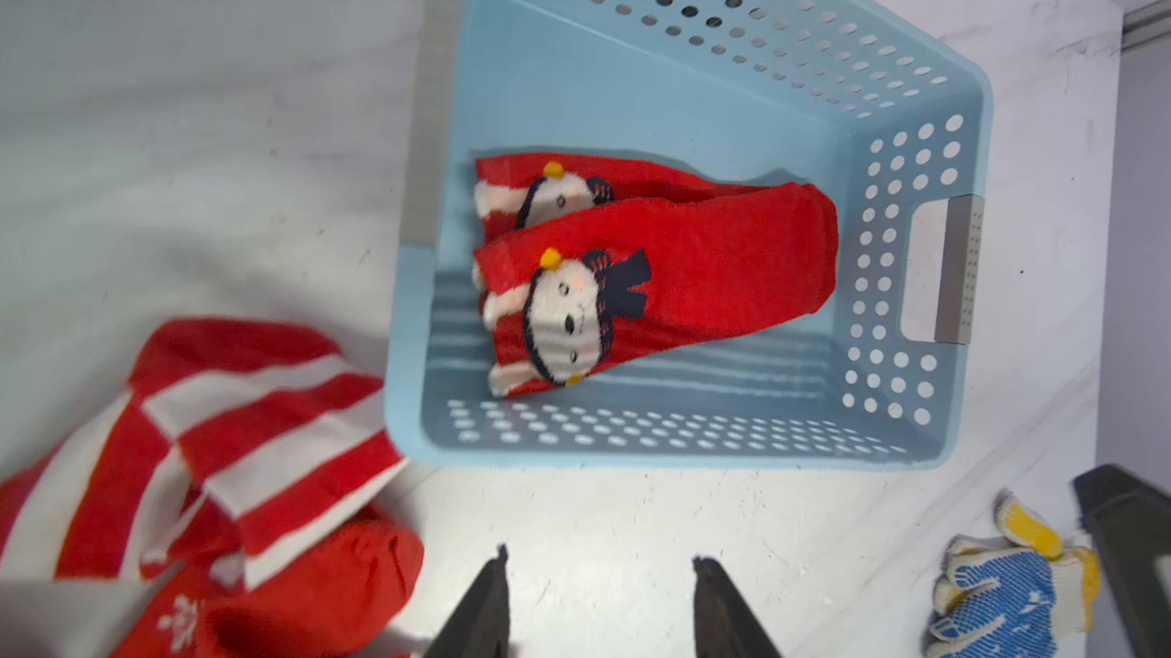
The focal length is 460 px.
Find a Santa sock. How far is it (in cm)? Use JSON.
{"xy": [634, 279], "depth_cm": 24.5}
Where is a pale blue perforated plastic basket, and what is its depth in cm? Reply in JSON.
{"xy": [666, 42], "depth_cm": 25.3}
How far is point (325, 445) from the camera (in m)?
0.161
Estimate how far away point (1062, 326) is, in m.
0.465
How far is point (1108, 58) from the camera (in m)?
0.485
